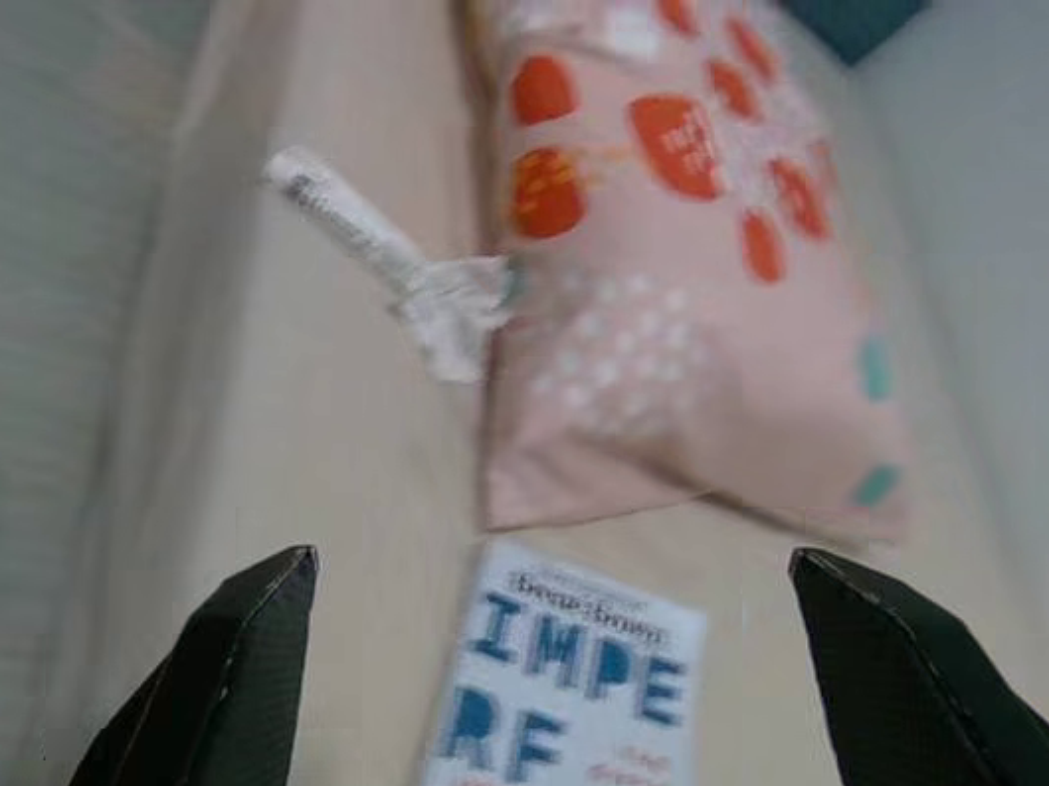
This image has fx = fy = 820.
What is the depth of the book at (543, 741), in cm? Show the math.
True size: about 15.2 cm
Edges: (440, 712), (693, 784)
Size in the image = sqrt((693 - 440)^2 + (784 - 712)^2) = 263 px
Depth = focal length * true size / size in the image = 820 * 15.2 / 263 = 47.4 cm
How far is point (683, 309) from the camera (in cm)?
52.5
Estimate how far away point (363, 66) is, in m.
0.618
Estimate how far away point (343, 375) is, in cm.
49.8
